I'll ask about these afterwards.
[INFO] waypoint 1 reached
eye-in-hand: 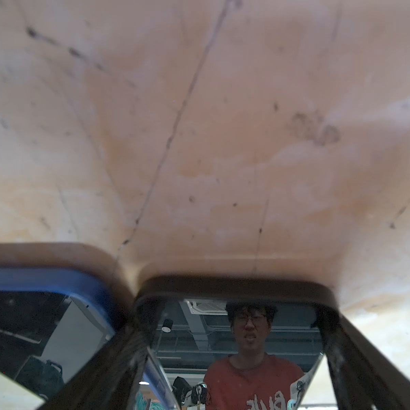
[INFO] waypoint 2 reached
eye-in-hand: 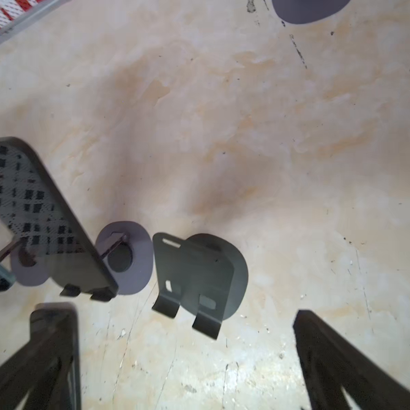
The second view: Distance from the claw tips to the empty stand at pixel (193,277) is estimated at 7 cm.
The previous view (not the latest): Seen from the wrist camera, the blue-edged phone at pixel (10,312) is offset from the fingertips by 8 cm left.
